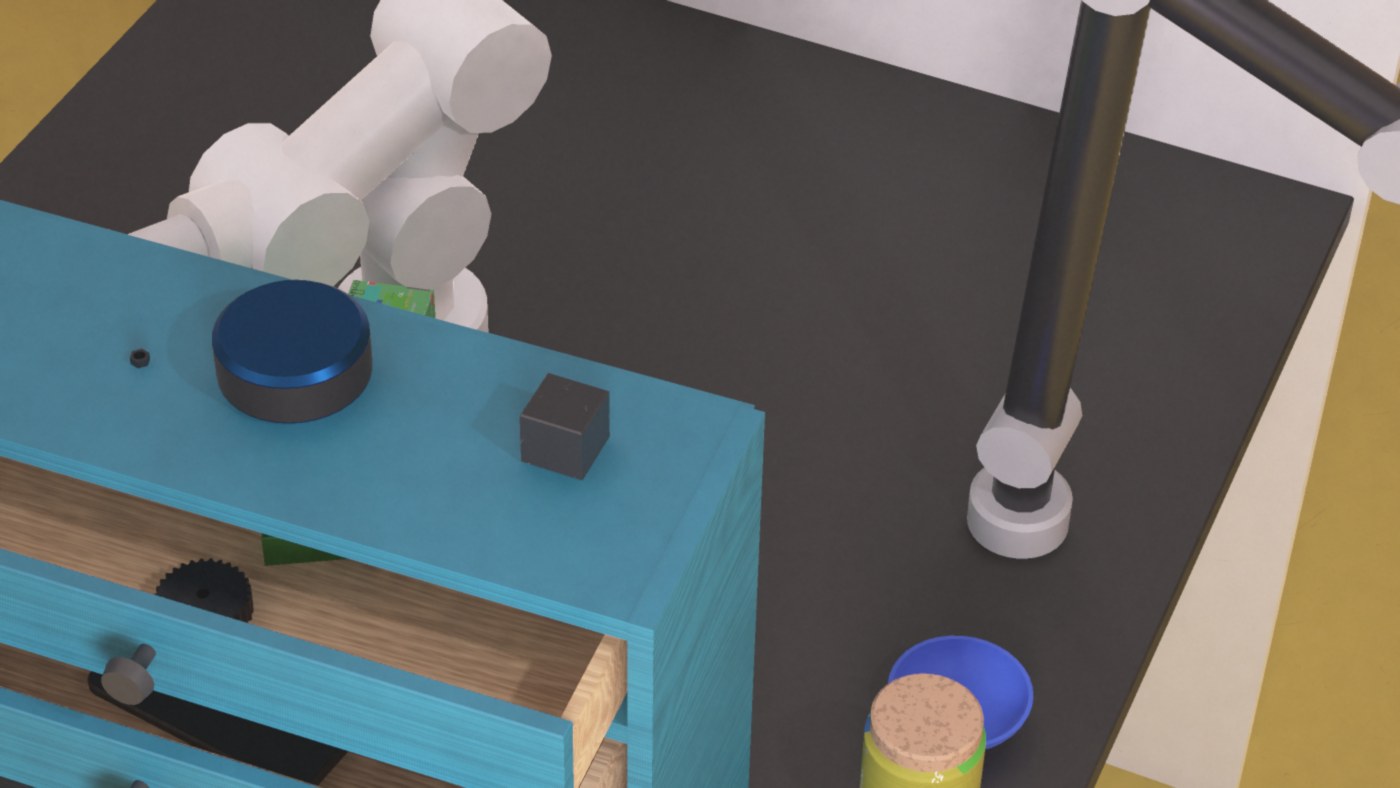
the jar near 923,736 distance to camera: 1.89 metres.
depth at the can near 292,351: 1.64 metres.
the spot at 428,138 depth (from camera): 2.16 metres.
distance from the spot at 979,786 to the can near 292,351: 0.57 metres.
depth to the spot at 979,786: 1.94 metres.
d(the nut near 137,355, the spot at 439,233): 0.54 metres.
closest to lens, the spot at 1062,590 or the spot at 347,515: The spot at 347,515.
